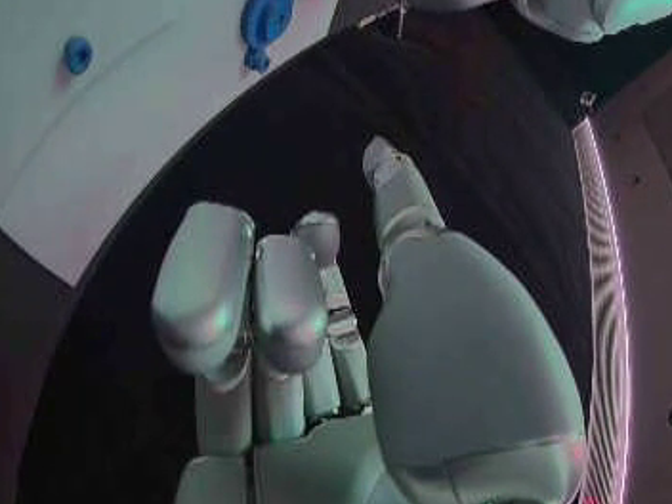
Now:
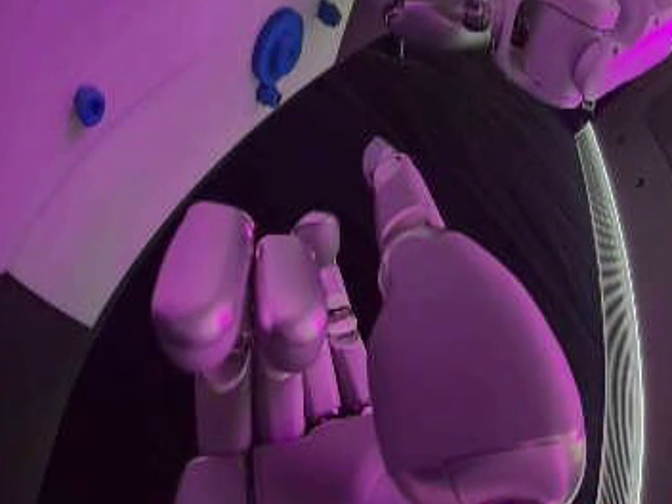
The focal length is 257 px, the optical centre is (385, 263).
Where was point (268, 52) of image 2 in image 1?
[257, 16]
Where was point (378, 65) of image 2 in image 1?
[376, 47]
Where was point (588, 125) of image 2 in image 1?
[586, 120]
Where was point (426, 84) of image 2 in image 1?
[423, 68]
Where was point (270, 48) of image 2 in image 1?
[259, 13]
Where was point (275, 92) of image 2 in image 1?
[264, 57]
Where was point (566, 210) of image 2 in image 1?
[560, 204]
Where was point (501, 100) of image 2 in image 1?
[499, 89]
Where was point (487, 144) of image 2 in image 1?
[483, 131]
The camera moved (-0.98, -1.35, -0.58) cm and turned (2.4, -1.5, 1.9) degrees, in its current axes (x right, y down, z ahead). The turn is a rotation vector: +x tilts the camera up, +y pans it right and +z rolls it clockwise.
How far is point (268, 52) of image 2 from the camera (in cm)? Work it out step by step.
Same point in image 1: (257, 16)
Lens distortion: too large to triangulate
Depth ≈ 17.4 cm
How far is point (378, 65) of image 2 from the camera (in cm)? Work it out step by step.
Same point in image 1: (376, 47)
Lens distortion: too large to triangulate
Depth ≈ 92.8 cm
